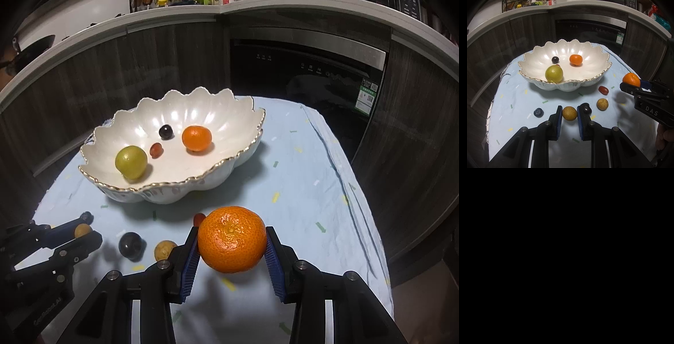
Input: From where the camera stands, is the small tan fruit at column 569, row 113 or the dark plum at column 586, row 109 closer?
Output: the small tan fruit
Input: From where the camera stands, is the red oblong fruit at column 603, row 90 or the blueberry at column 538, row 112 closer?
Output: the blueberry
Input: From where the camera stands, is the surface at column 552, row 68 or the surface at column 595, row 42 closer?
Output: the surface at column 552, row 68
